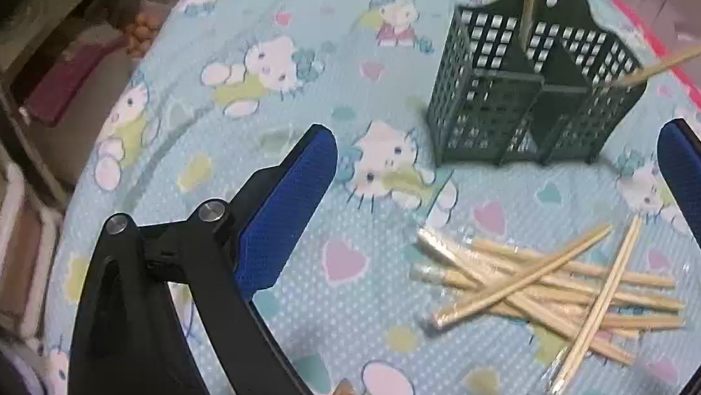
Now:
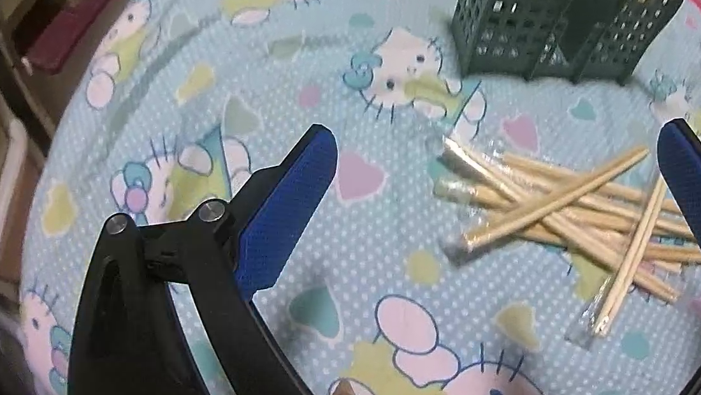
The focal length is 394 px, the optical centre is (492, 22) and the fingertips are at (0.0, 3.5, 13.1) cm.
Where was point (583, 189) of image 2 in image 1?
[546, 268]
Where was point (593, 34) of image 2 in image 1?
[559, 123]
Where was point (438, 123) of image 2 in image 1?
[413, 214]
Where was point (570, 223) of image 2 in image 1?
[532, 301]
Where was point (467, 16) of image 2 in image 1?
[439, 111]
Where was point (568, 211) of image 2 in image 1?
[530, 290]
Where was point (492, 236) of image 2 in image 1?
[460, 314]
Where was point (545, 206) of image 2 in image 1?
[509, 286]
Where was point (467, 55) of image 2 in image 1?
[440, 147]
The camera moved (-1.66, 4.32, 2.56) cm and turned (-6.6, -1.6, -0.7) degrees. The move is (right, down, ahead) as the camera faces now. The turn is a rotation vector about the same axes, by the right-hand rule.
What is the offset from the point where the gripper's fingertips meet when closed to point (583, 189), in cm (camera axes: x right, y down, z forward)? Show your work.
Match in image 1: (546, 268)
Lens distortion: noticeable, but triangulation still works here
Without the rotation = (546, 268) rotated by (6.6, 1.6, 0.7) degrees = (551, 210)
Disparity in x = 551 − 583 = -32 px
Pixels from centre = 551 − 492 = 59 px
Depth = (focal length × move right − pixels from centre × move ahead) / disparity = (394 × (-1.66) − 59 × 2.56) / (-32) = (-654.04 − 151.04) / (-32) = -805.08 / (-32) = 25.2 cm
Right of the camera ≈ 6.4 cm
Down from the camera ≈ 11.6 cm
Offset = (right, down, depth) − fingertips = (6.4, 11.6, 25.2) − (0.0, 3.5, 13.1) = (6.4, 8.1, 12.1) cm
Between the fingers? no
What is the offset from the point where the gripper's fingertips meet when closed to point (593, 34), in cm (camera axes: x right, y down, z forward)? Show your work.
Match in image 1: (559, 123)
Lens distortion: too large to triangulate
Estimated depth ≈ 32.5 cm
Right of the camera ≈ 8.6 cm
Down from the camera ≈ 1.0 cm
Offset = (right, down, depth) − fingertips = (8.6, 1.0, 32.5) − (0.0, 3.5, 13.1) = (8.6, -2.5, 19.4) cm
Between the fingers? no
